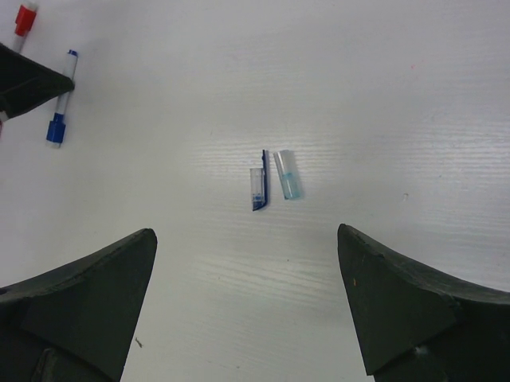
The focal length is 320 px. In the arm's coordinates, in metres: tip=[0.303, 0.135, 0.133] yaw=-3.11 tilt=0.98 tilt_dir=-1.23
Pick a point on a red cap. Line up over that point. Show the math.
Red cap: pixel (25, 17)
Spot straight below the gripper: (307, 222)
Gap right in the image ≈ -0.330 m
Gap up in the image ≈ 0.239 m
Image right, in the arm's axes = (cos(yaw), sin(yaw)) = (cos(-3.11), sin(-3.11)) = (-1.000, -0.032)
Image up, in the arm's axes = (-sin(yaw), cos(yaw)) = (0.032, -1.000)
Move = gap right · image right + gap up · image up = -0.330 · (-1.000, -0.032) + 0.239 · (0.032, -1.000) = (0.338, -0.228) m
Goal = tip + move = (0.303, 0.135) + (0.338, -0.228) = (0.641, -0.093) m
Distance to move = √(0.338² + (-0.228)²) = 0.408 m
Already lined up (within 0.02 m)? 0.408 ≥ 0.02, so no
